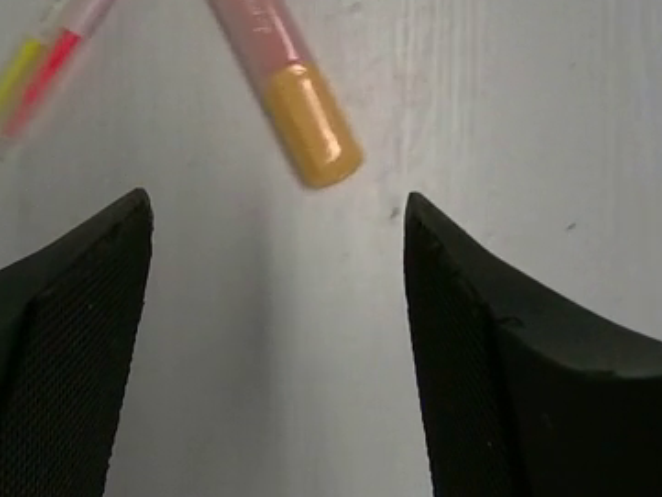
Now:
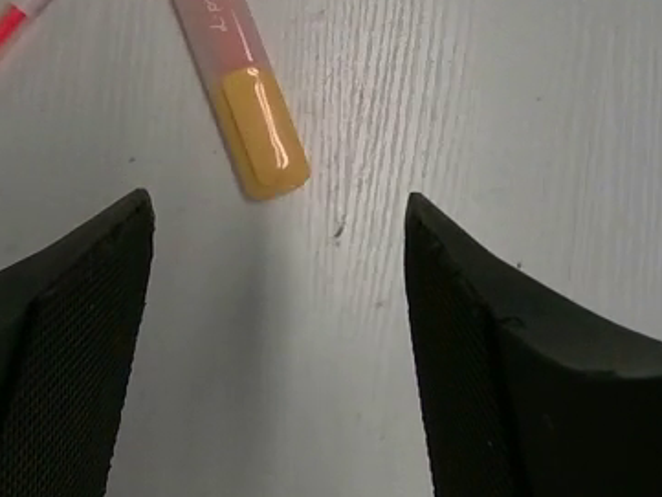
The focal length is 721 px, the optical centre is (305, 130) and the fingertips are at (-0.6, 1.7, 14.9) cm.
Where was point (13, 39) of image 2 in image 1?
[70, 61]
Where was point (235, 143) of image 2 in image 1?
[291, 137]
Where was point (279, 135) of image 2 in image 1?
[330, 125]
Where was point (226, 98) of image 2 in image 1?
[276, 95]
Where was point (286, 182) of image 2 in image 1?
[342, 169]
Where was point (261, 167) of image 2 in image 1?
[317, 157]
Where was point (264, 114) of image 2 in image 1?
[314, 108]
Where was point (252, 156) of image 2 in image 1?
[308, 147]
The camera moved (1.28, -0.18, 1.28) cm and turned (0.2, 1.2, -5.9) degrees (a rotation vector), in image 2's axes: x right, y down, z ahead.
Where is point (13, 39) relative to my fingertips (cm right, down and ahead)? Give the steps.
Match in image 1: (70, 61)
Lens distortion: small
With the camera's turn undone = (70, 61) rotated by (-0.2, -1.2, 5.9) degrees = (62, 38)
Parallax in x = 62 − 13 = 49 px
Pixels from centre = 62 − 305 = -243 px
Depth = (focal length × move right − pixels from centre × move ahead) ÷ parallax = (721 × 1.28 − (-243) × 1.28) ÷ 49 = (922.88 − (-311.04)) ÷ 49 = 1233.92 ÷ 49 = 25.2 cm
Right of the camera = (x − centre x) × depth ÷ focal length = (13 − 305) × 25.2 ÷ 721 = -10.2 cm
Down from the camera = (y − centre y) × depth ÷ focal length = (39 − 130) × 25.2 ÷ 721 = -3.2 cm
Offset = (right, down, depth) − fingertips = (-10.2, -3.2, 25.2) − (-0.6, 1.7, 14.9) = (-9.6, -4.9, 10.3) cm
Between the fingers? no
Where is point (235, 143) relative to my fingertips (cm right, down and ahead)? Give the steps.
Match in image 1: (291, 137)
Lens distortion: small
With the camera's turn undone = (291, 137) rotated by (-0.2, -1.2, 5.9) degrees = (275, 137)
Parallax in x = 275 − 235 = 40 px
Pixels from centre = 275 − 305 = -30 px
Depth = (focal length × move right − pixels from centre × move ahead) ÷ parallax = (721 × 1.28 − (-30) × 1.28) ÷ 40 = (922.88 − (-38.4)) ÷ 40 = 961.28 ÷ 40 = 24.0 cm
Right of the camera = (x − centre x) × depth ÷ focal length = (235 − 305) × 24.0 ÷ 721 = -2.3 cm
Down from the camera = (y − centre y) × depth ÷ focal length = (143 − 130) × 24.0 ÷ 721 = 0.4 cm
Offset = (right, down, depth) − fingertips = (-2.3, 0.4, 24.0) − (-0.6, 1.7, 14.9) = (-1.7, -1.3, 9.1) cm
Between the fingers? no
